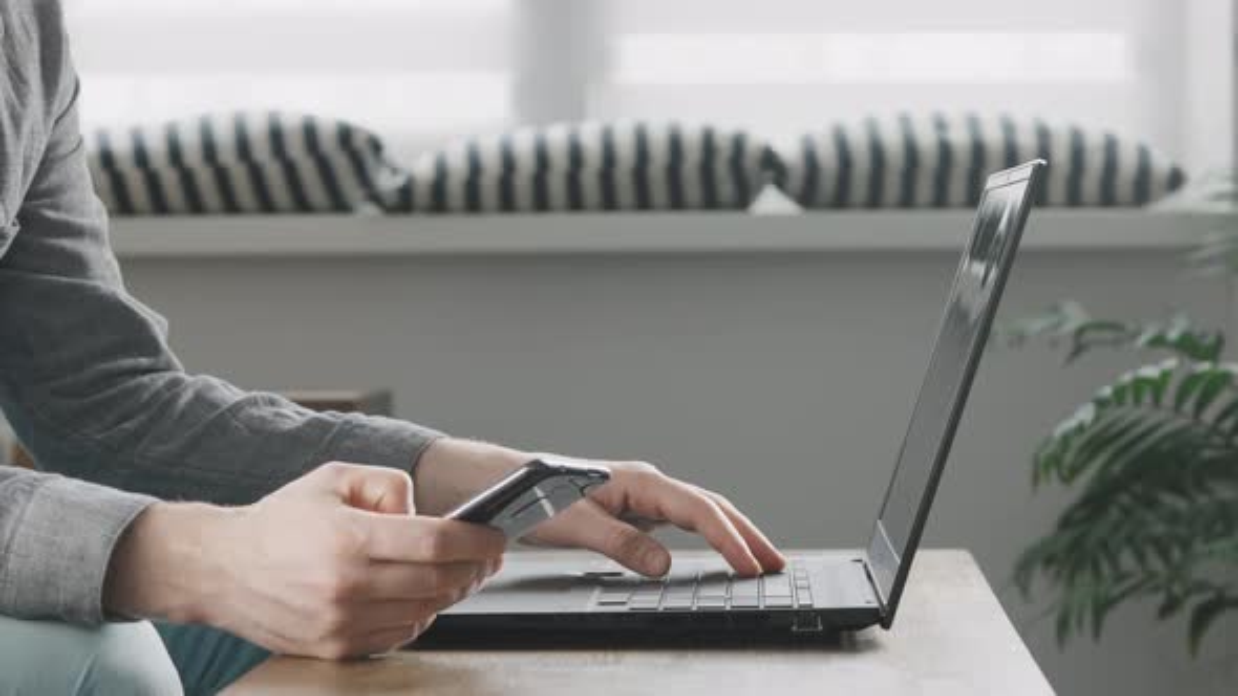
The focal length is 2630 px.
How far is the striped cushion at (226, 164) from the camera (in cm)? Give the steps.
Endpoints: (91, 170), (394, 164)
Actual size ≈ 36.0 cm
Size in the image = sqrt((394 - 91)^2 + (170 - 164)^2) = 303 px
Distance from the camera = focal length * actual size / size in the image = 2630 * 36.0 / 303 = 312.5 cm
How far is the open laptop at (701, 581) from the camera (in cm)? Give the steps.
Endpoints: (429, 640), (1043, 159)
Actual size ≈ 42.8 cm
Size in the image = sqrt((1043 - 429)^2 + (640 - 159)^2) = 780 px
Distance from the camera = focal length * actual size / size in the image = 2630 * 42.8 / 780 = 144.3 cm
